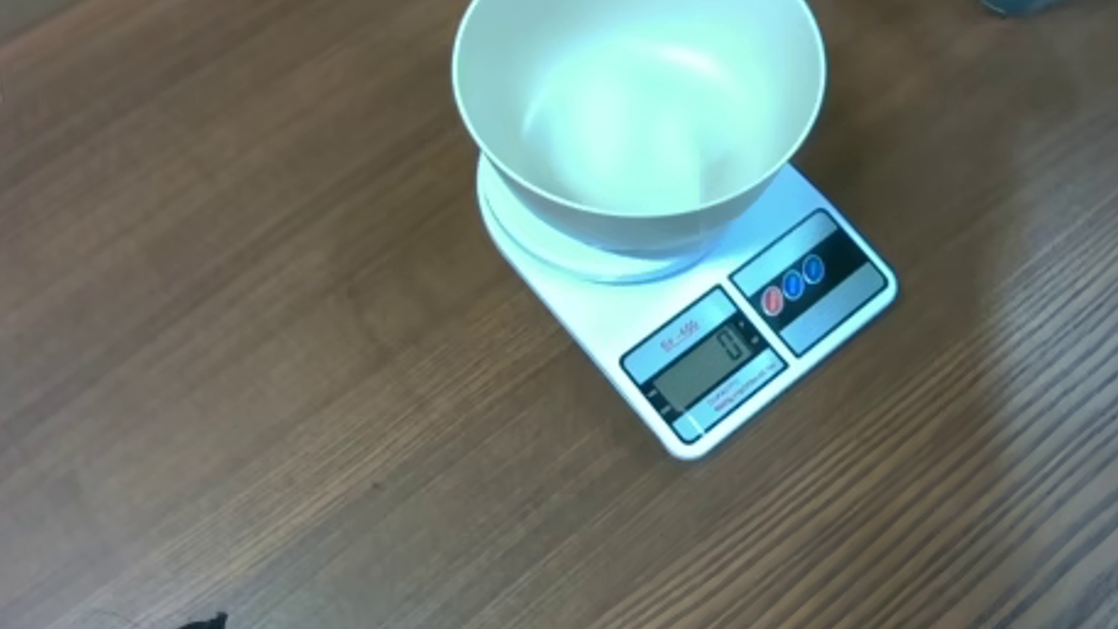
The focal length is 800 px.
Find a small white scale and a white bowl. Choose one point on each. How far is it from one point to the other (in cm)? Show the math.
Small white scale: pixel (710, 326), depth ≈ 39.7 cm
White bowl: pixel (639, 69), depth ≈ 42.3 cm
Difference in the image plane ≈ 14.4 cm
Depth difference = 42.3 - 39.7 = 2.6 cm
Distance = √(difference in the image plane² + depth difference²) = √(14.4² + 2.6²) = 14.6 cm
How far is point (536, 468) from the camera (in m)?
0.396
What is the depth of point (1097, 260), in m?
0.433
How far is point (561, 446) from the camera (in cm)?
39.9
